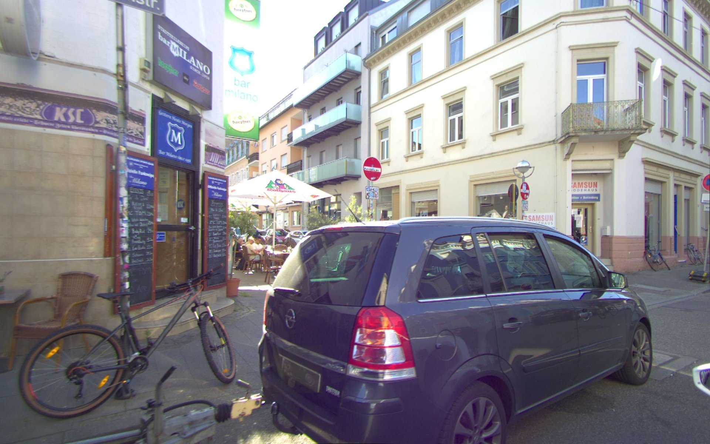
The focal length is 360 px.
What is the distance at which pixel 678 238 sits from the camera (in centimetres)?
1630

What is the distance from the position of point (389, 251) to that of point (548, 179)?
13.7 m

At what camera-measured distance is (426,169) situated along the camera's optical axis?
19.1 m

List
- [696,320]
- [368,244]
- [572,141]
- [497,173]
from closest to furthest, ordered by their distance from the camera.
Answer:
[368,244] < [696,320] < [572,141] < [497,173]

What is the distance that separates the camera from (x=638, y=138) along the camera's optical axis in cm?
1395

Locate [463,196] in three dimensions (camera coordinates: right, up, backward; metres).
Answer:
(4.98, 1.27, -17.12)

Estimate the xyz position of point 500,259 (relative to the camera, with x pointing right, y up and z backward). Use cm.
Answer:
(102, -24, -260)

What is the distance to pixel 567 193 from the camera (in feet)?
44.5

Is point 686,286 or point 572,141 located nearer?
point 686,286

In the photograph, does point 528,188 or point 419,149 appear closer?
point 528,188

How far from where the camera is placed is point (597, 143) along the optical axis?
13194 millimetres

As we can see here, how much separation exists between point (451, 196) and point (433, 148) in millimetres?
2762

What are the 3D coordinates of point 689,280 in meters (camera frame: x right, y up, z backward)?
(10.39, -1.67, -11.40)

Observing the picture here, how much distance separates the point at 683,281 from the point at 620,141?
477 centimetres

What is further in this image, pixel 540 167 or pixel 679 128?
pixel 679 128

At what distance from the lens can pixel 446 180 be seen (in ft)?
58.9

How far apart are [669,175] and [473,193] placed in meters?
8.09

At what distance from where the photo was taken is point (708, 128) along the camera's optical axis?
18.6 m

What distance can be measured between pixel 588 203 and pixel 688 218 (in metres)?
7.27

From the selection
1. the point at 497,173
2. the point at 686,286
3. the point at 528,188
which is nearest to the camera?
the point at 686,286

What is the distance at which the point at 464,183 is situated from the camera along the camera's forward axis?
17.0 meters

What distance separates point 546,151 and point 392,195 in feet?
31.5

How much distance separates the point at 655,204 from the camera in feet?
50.5
